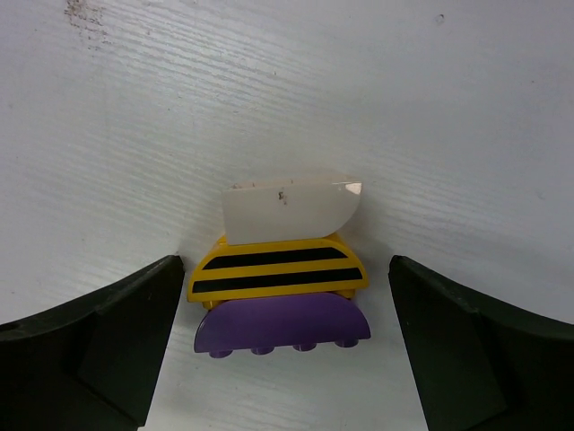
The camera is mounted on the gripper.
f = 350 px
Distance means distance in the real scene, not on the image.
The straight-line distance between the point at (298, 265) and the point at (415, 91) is 85 mm.
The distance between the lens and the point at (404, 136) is 143 mm.
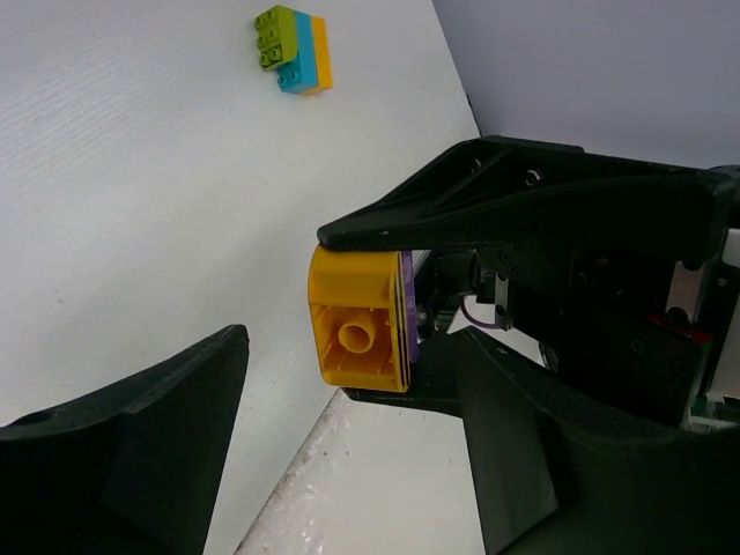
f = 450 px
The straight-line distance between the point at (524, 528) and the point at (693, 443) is 52 mm.
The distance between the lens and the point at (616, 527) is 58 mm.
